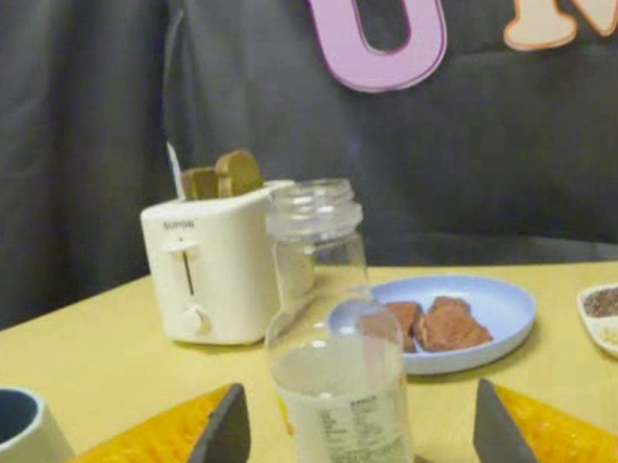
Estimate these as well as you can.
**Question:** What's the as-the-crow-flies distance from the booth wall at (5, 21) to the spot at (149, 3)? Give it in centimetres.
**Answer:** 37.6 centimetres

**Question:** the depth at the booth wall at (5, 21)? Give it in centimetres.
**Answer:** 75.2 centimetres

**Question:** Give me the depth of the spot at (124, 148). Give it in centimetres.
**Answer:** 100.1 centimetres

**Question:** Give me the range from the camera to the spot at (139, 88). Give it in centimetres.
**Answer:** 101.7 centimetres

